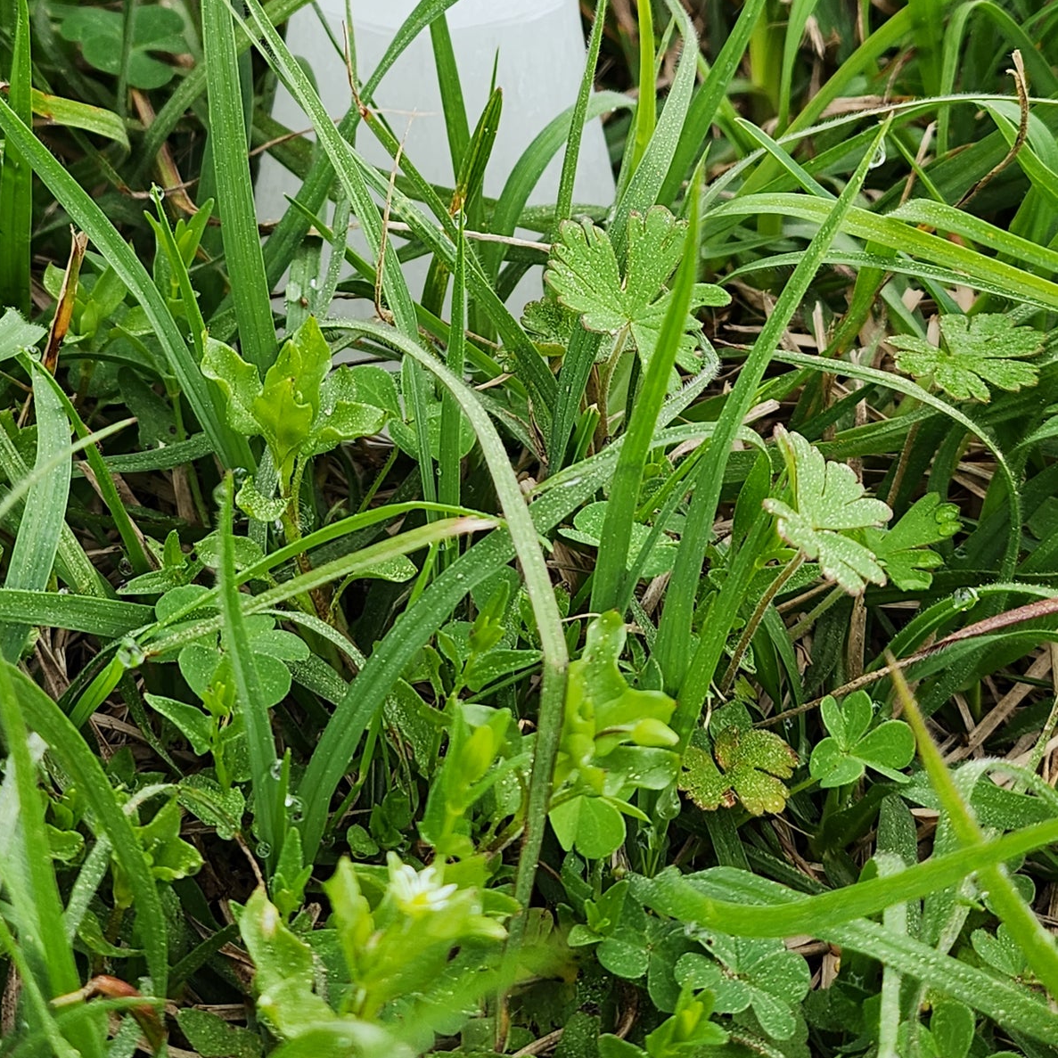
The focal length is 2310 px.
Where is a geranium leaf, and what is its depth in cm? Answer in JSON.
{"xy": [972, 356], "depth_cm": 30.8}
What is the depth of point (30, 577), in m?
0.28
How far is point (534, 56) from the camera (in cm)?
35.6
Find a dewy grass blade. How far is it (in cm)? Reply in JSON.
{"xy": [220, 38], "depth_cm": 30.3}
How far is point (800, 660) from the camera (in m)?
0.32
